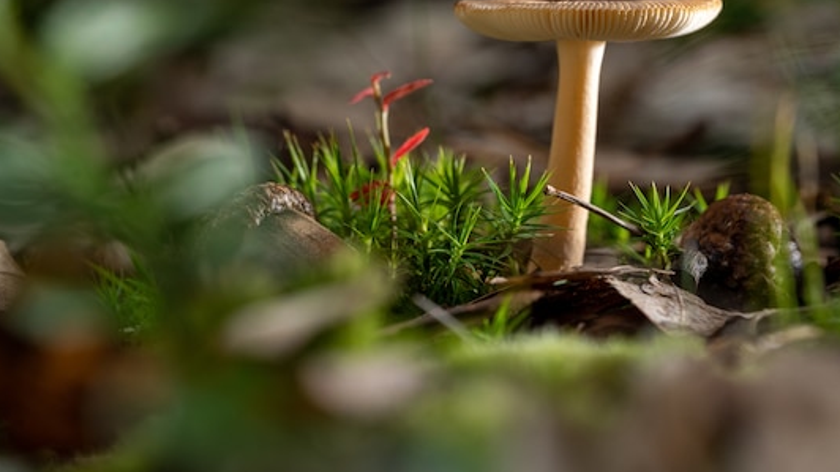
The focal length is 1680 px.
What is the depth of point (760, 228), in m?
0.466
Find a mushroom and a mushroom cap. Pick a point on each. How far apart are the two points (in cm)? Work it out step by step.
Mushroom: at (581, 76), depth ≈ 52.5 cm
Mushroom cap: at (591, 13), depth ≈ 48.3 cm
Offset in the image plane ≈ 1.7 cm
Depth offset = 52.5 - 48.3 = 4.2 cm
Straight-line distance = √(offset in the image plane² + depth offset²) = √(1.7² + 4.2²) = 4.5 cm
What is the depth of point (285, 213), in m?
0.470
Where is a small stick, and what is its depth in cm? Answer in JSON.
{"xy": [592, 209], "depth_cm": 46.3}
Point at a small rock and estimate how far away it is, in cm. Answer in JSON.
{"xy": [273, 231], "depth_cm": 46.2}
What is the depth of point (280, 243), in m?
0.458
